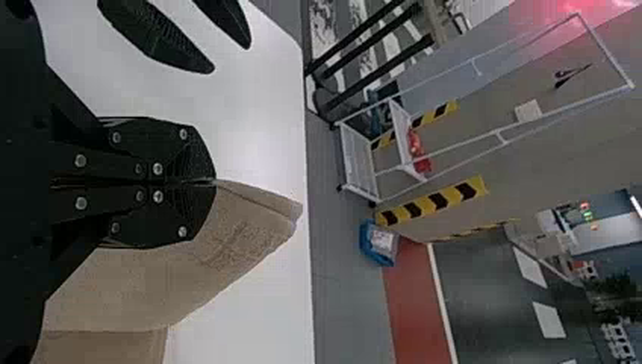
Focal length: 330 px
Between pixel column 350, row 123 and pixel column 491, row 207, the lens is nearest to pixel column 491, row 207.
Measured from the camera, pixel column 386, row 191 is 2.4 m away.
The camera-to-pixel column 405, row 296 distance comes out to 2.4 m.
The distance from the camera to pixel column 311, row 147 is 2.2 m.
